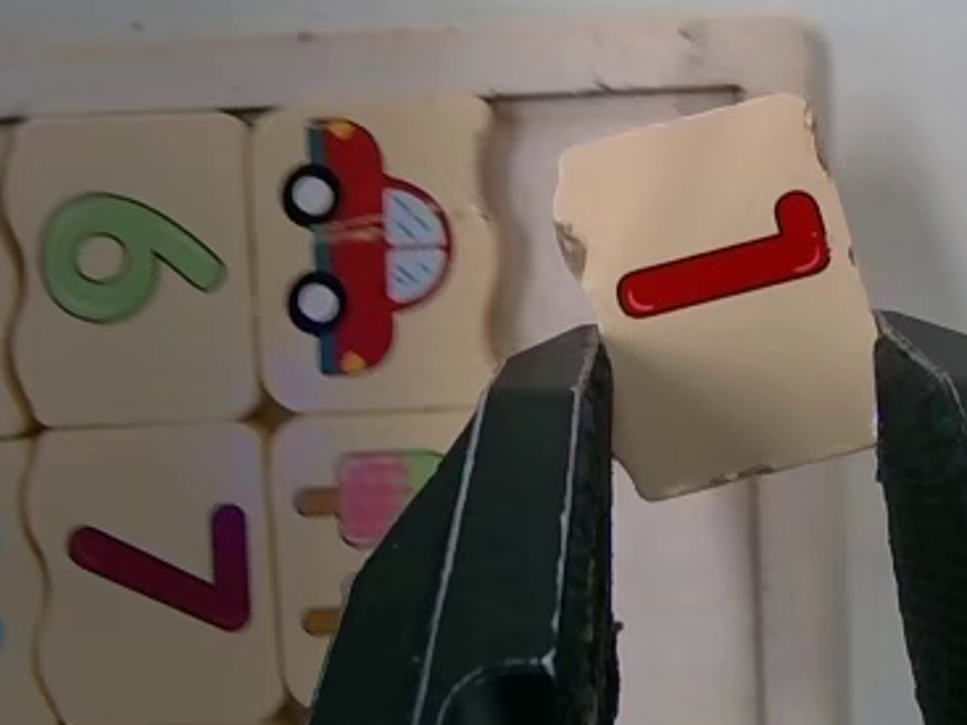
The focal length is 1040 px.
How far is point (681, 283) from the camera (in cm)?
9.8
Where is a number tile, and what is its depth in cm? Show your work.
Location: (702, 228)
Opposite edges: (675, 122), (766, 469)
Span in pixels = sqrt((766 - 675)**2 + (469 - 122)**2) = 359 px
Physical span ~ 3.4 cm
Distance from the camera = focal length * physical span / span in pixels = 1040 * 3.4 / 359 = 9.8 cm
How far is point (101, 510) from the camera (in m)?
0.122
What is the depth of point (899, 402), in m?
0.090
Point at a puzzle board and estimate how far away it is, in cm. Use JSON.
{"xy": [122, 228], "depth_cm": 12.1}
